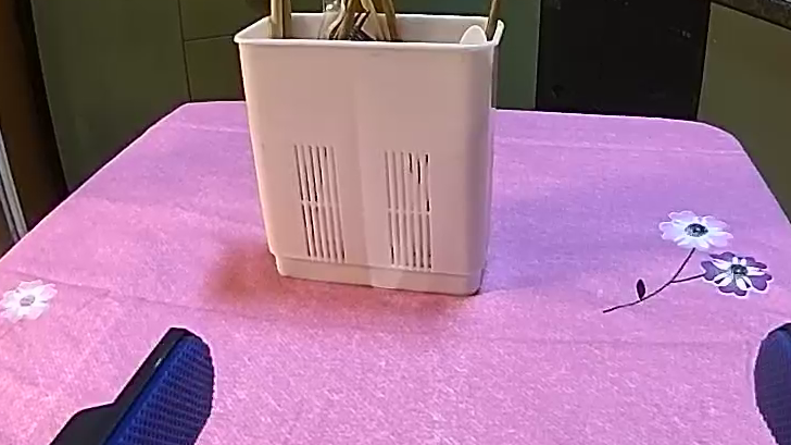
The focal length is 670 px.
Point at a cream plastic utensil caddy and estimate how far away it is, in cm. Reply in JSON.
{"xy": [369, 139], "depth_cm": 36.2}
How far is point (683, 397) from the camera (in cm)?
32.3
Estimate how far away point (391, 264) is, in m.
0.400
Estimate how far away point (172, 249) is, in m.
0.438
